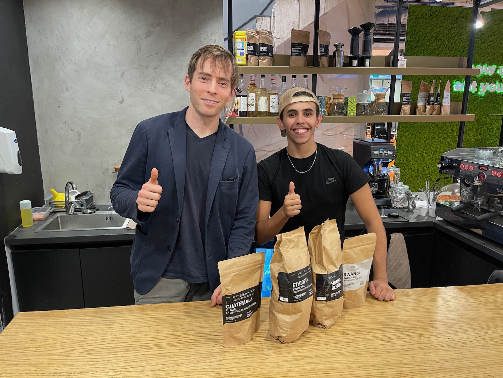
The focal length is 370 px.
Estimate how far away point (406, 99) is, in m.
3.25
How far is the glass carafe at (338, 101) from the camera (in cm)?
308.0
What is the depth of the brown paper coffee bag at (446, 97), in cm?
328.5
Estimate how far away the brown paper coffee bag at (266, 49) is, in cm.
293.8
